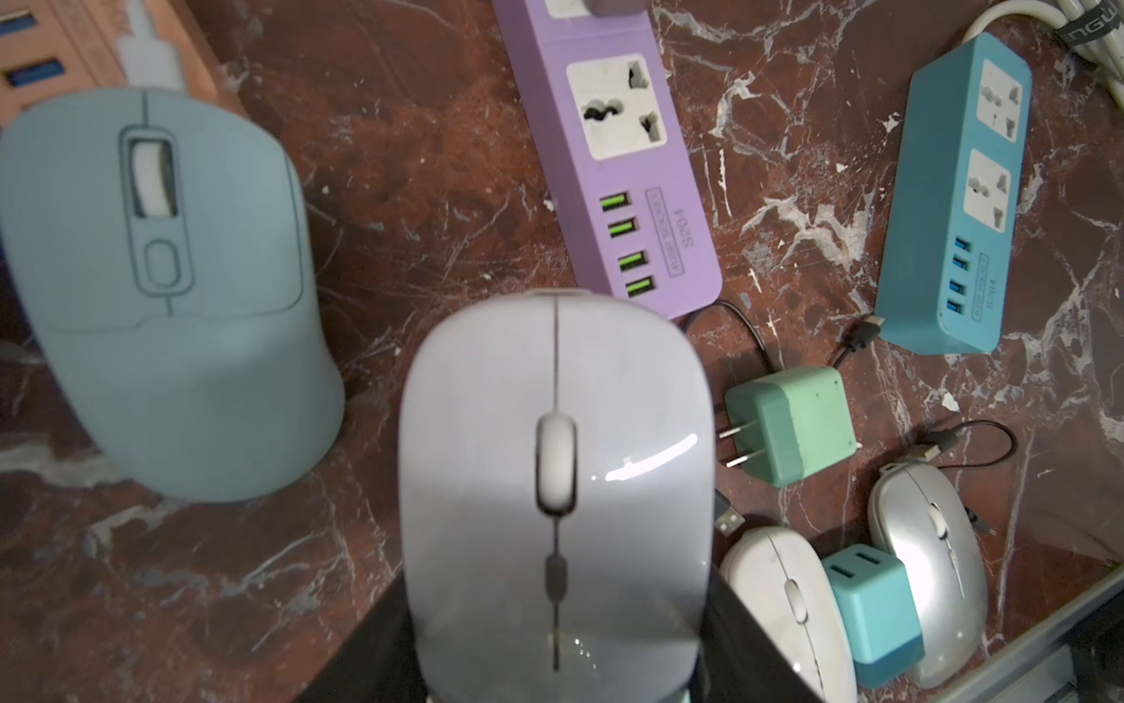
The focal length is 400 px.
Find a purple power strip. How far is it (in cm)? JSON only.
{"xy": [673, 279], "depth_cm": 15.4}
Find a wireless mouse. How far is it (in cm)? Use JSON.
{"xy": [556, 430], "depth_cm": 6.2}
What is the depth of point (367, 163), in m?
0.15
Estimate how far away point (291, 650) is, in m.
0.14
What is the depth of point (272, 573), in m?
0.14
